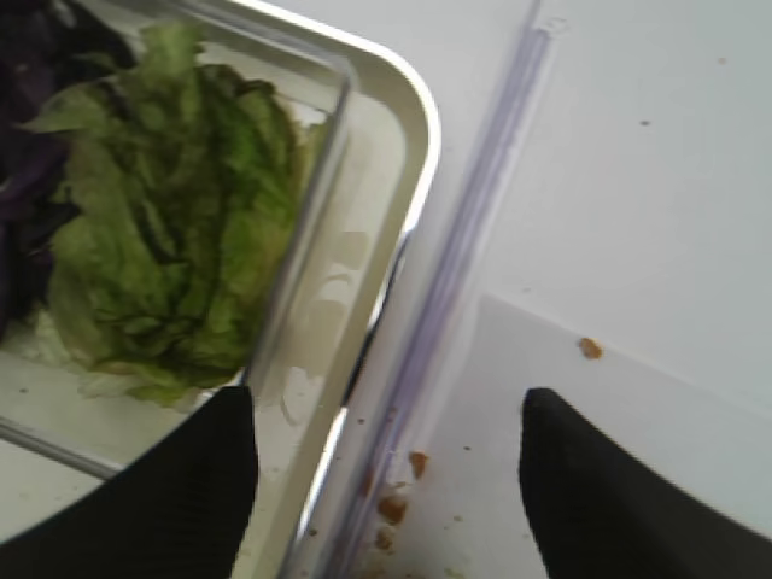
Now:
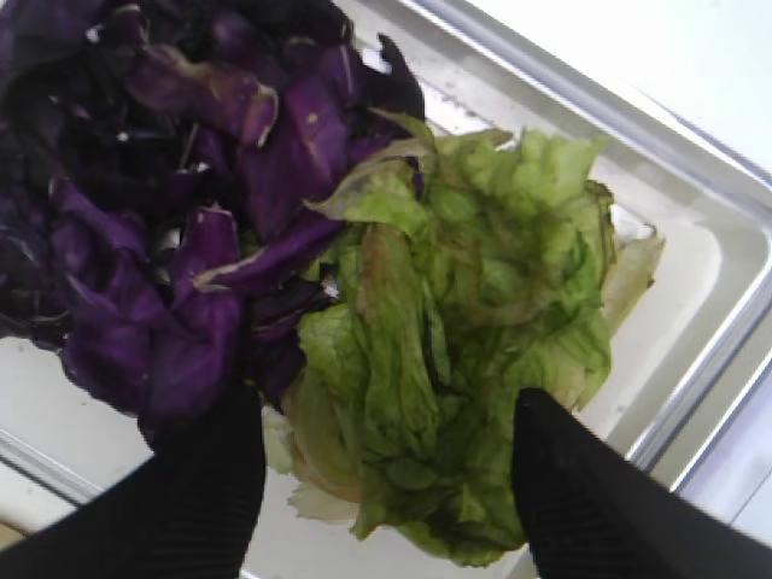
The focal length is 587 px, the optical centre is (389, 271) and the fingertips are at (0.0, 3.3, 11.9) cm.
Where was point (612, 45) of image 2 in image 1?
out of view
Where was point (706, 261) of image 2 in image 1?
[390, 138]
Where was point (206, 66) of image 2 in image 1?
out of view
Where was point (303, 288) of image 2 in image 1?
[58, 212]
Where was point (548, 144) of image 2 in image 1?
[156, 32]
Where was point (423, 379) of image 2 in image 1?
[142, 251]
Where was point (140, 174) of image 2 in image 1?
out of view
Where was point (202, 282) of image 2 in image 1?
out of view
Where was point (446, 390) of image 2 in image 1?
[172, 261]
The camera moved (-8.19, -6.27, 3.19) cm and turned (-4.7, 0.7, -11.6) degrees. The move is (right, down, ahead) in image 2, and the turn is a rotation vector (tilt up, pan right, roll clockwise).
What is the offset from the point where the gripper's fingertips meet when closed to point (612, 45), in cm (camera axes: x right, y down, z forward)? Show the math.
Match in image 1: out of view, so can't triangulate
Depth by eye ~ 16.5 cm
Right of the camera = (x - centre x) * depth / focal length = (612 - 389) * 16.5 / 587 = 6.3 cm
Down from the camera = (y - centre y) * depth / focal length = (45 - 271) * 16.5 / 587 = -6.4 cm
From the fingertips = (right, down, depth) - fingertips = (6.3, -6.4, 16.5) - (0.0, 3.3, 11.9) = (6.3, -9.7, 4.6) cm
Between the fingers? no
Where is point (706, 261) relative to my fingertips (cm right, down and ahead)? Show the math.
Match in image 1: (390, 138)
Lens distortion: small
With the camera's turn undone = (390, 138) rotated by (4.7, -0.7, 11.6) degrees = (415, 89)
Shift in x = 415 - 706 = -291 px
Pixels from centre = 415 - 389 = 26 px
Depth = (focal length * move right - pixels from centre * move ahead) / shift = (587 * (-8.19) - 26 * 3.19) / (-291) = (-4807.53 - 82.94) / (-291) = -4890.47 / (-291) = 16.8 cm
Right of the camera = (x - centre x) * depth / focal length = (706 - 389) * 16.8 / 587 = 9.1 cm
Down from the camera = (y - centre y) * depth / focal length = (261 - 271) * 16.8 / 587 = -0.3 cm
From the fingertips = (right, down, depth) - fingertips = (9.1, -0.3, 16.8) - (0.0, 3.3, 11.9) = (9.1, -3.6, 4.9) cm
Between the fingers? no
